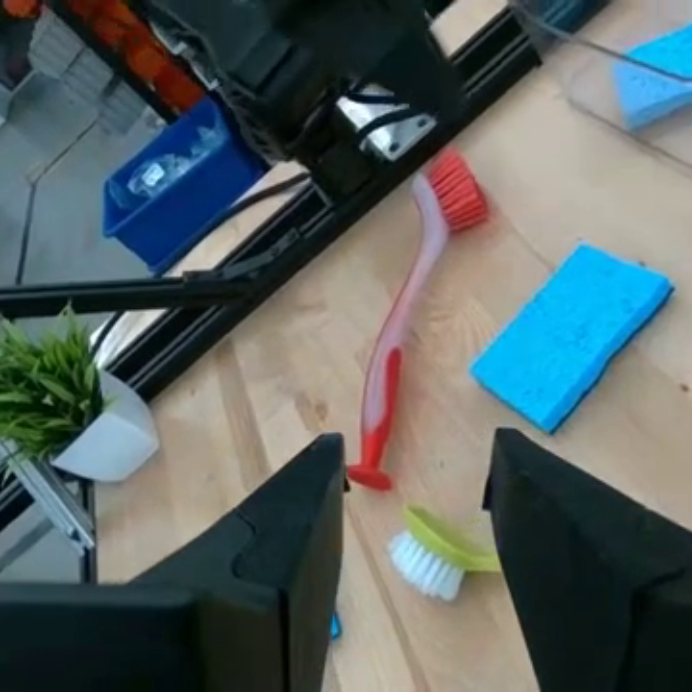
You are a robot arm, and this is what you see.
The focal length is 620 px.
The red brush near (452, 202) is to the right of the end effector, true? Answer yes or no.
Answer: Yes.
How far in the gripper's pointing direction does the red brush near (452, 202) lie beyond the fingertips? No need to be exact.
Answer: 0.36 m.
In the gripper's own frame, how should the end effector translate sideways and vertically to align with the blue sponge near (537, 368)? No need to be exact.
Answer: 0.09 m to the right, 0.07 m down.
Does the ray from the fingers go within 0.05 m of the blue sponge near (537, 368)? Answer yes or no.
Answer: No.
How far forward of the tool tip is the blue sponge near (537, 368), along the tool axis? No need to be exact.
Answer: 0.22 m.
